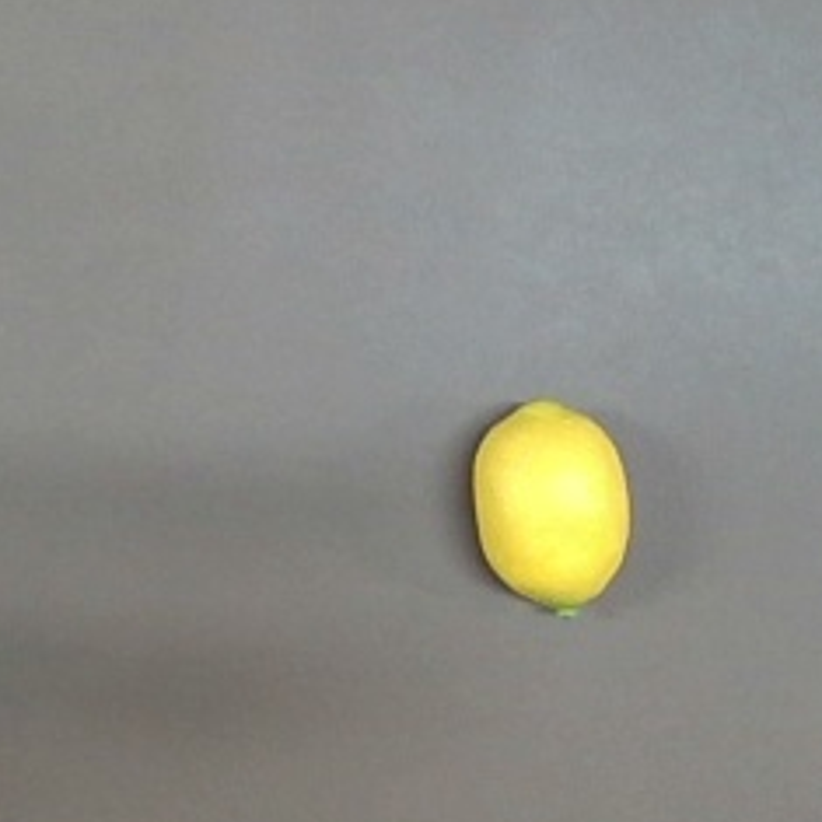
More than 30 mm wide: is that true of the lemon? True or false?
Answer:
True
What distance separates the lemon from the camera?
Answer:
Its depth is about 549 mm.
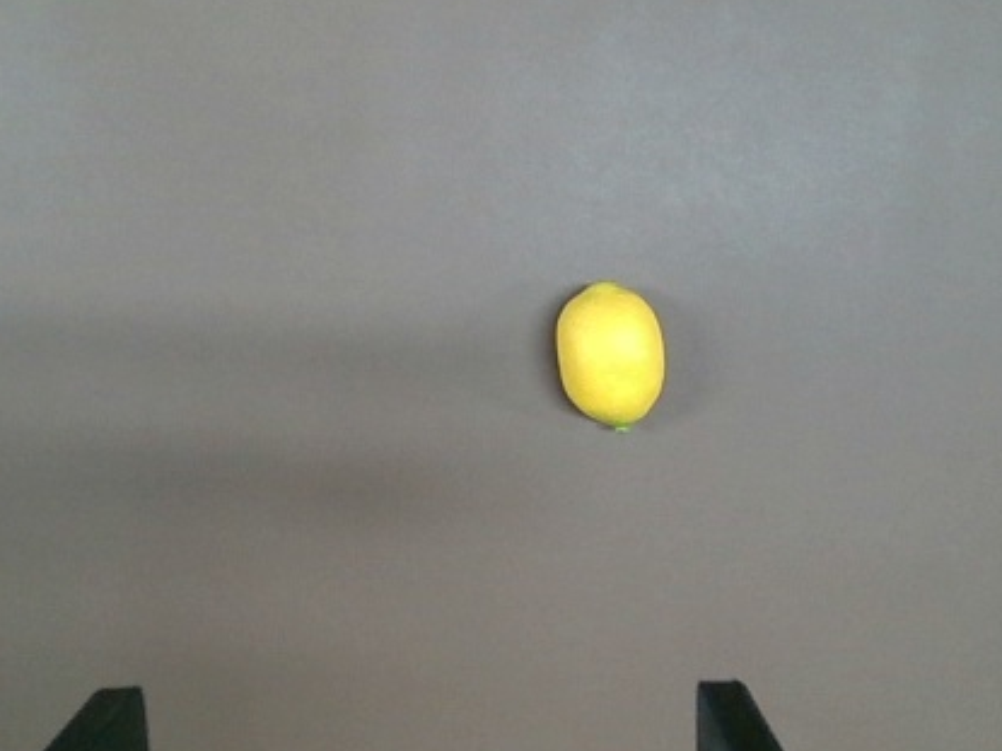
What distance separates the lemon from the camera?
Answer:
Its depth is about 546 mm.
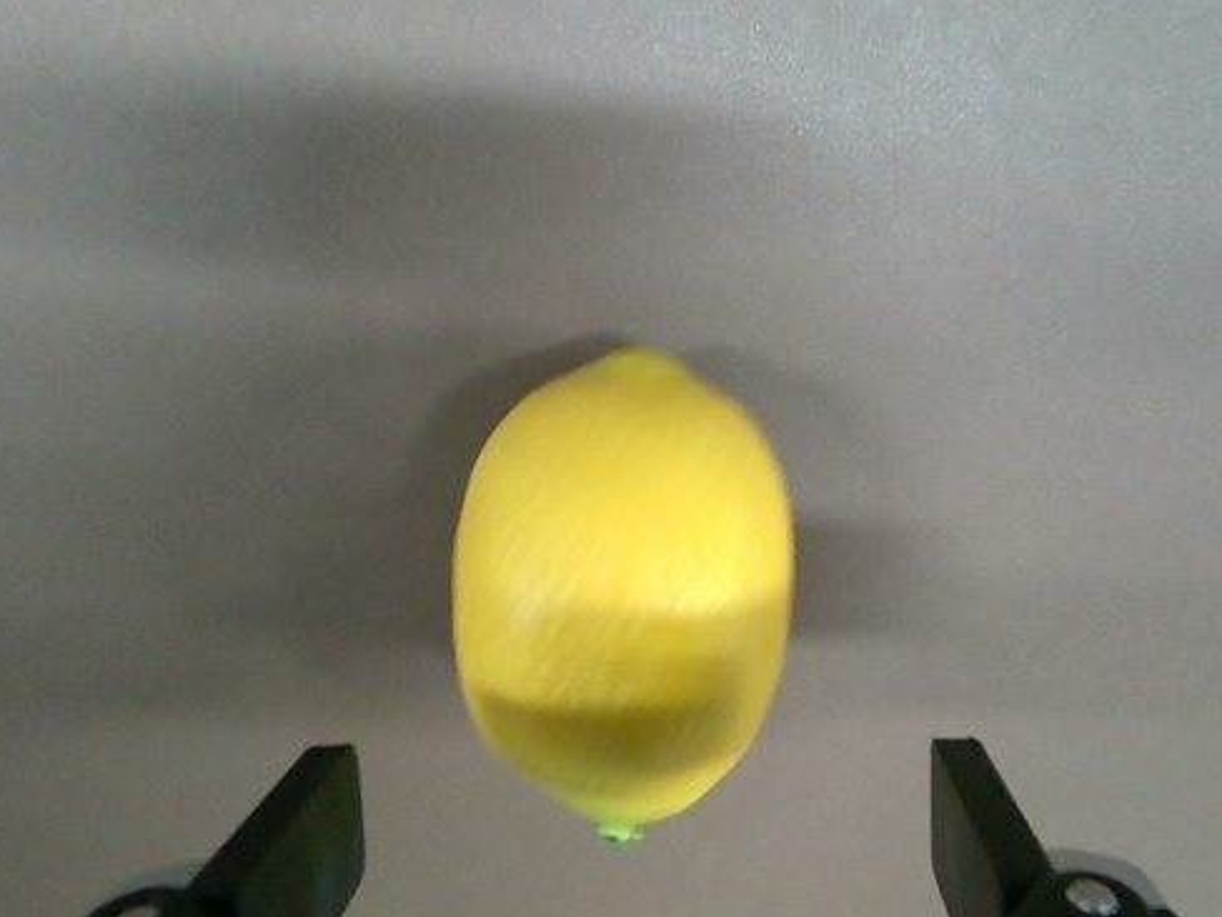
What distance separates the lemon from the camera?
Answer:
Its depth is about 156 mm.
